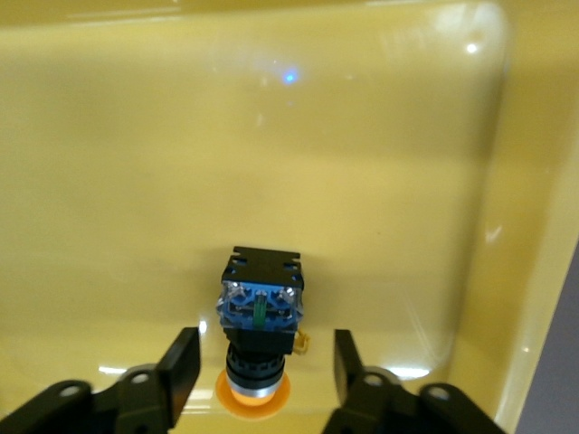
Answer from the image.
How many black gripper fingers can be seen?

There are two black gripper fingers.

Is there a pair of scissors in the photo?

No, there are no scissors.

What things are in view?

A yellow bin, a push-button switch and two gripper fingers.

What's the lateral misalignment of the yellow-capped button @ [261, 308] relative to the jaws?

left 0.002 metres

